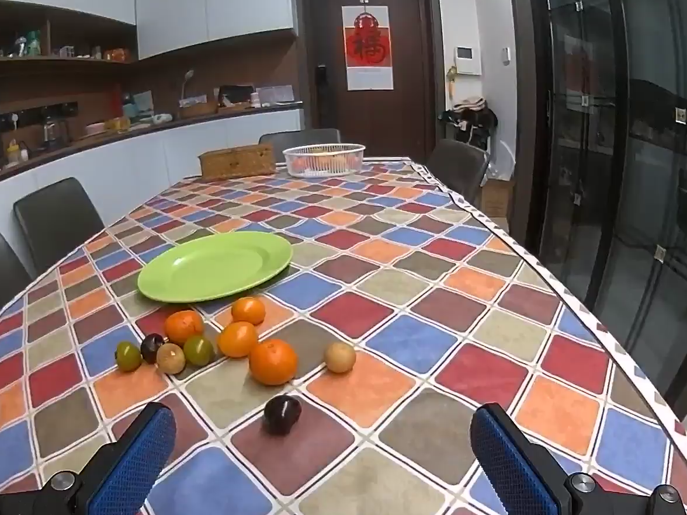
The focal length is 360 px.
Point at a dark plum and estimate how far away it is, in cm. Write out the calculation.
Position in the image: (281, 414)
Edges: (264, 407), (296, 423)
Span in the image = √((296 − 264)² + (423 − 407)²) = 36 px
True span ≈ 2.5 cm
Distance from the camera = focal length × true span / span in the image = 360 × 2.5 / 36 = 25.0 cm
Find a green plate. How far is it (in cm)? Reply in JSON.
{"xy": [214, 265], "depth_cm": 50.6}
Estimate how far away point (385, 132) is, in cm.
242.2
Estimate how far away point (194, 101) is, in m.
2.103
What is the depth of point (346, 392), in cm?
28.0
